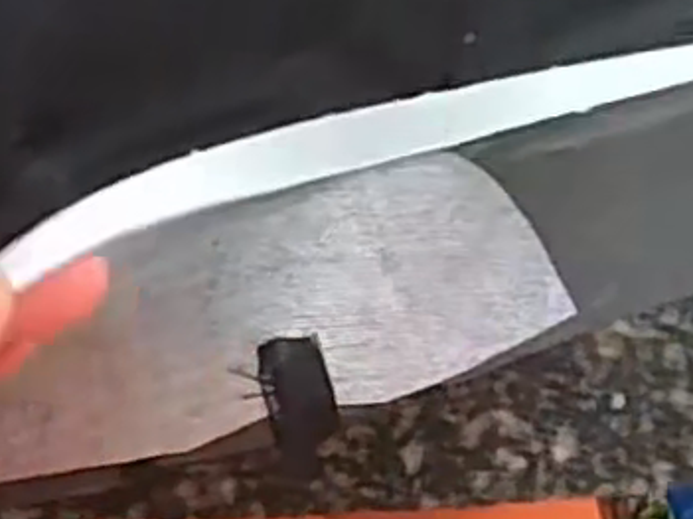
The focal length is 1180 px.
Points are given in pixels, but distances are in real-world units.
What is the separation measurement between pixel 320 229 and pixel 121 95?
55mm

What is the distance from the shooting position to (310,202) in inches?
10.46

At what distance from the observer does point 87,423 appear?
0.869ft

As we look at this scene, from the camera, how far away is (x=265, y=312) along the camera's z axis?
250 mm

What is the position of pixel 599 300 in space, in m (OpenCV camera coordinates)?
(0.061, 0.010, 0.304)

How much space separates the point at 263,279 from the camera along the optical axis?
0.826 feet

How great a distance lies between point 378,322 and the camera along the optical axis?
26.3 centimetres

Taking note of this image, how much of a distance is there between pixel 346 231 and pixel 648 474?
109mm

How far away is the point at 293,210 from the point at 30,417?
0.08 m

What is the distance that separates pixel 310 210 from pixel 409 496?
84mm

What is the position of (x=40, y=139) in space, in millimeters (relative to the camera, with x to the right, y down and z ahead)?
(-70, -27, 262)

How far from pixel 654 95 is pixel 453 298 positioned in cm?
6.6

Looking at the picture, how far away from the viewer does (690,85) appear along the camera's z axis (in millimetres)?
284

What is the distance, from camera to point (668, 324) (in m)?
0.31

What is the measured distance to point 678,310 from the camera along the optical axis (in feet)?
1.02

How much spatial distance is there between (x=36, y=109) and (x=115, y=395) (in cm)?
6.7

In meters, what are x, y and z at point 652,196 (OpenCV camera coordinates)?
(0.073, -0.016, 0.298)

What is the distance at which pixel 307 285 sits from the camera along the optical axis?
25.5 centimetres
